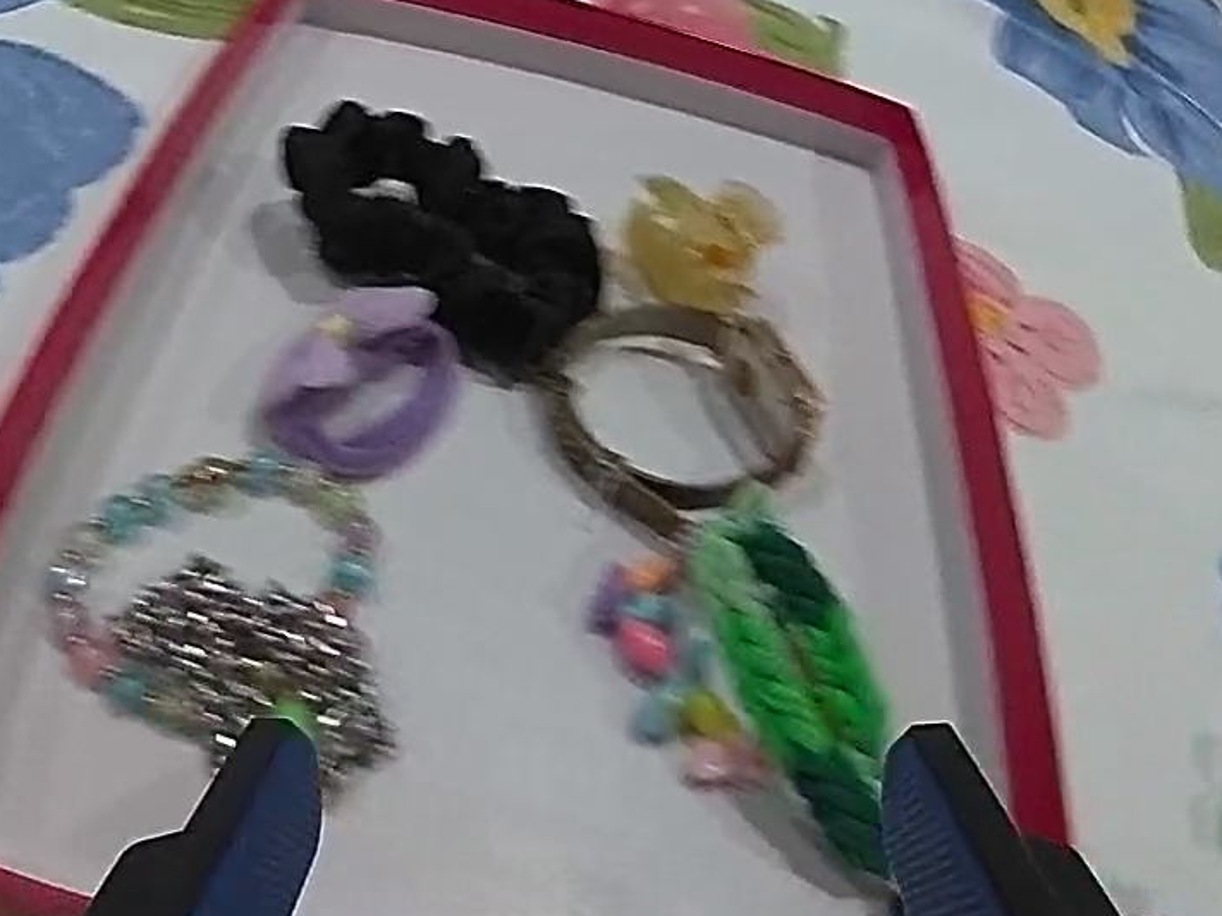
The arm sets a ruler down so it separates the black scrunchie from the watch. Which side of the ruler is the watch on in the image, left or right? Right.
In a Ken Burns effect going from the black scrunchie to the yellow clip, does the view drift right or left? Right.
If y coordinates were measured upward from the bottom edge of the photo, which of the yellow clip or the watch would have the smaller y? The watch.
